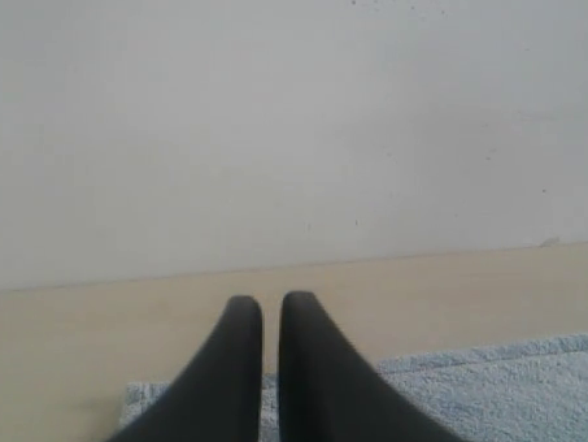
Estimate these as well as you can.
By my estimate, the surface at 220,90 is 621 mm from the camera.
By my estimate, the surface at 269,347 is 114 mm from the camera.
By my estimate, the surface at 557,46 is 648 mm from the camera.
By my estimate, the surface at 484,440 is 438 mm from the camera.
By my estimate, the surface at 220,360 is 90 mm from the camera.
By my estimate, the surface at 528,209 is 717 mm from the camera.
The surface at 356,200 appears at a camera distance of 687 mm.
The surface at 528,209 and the surface at 356,200 sit about 194 mm from each other.
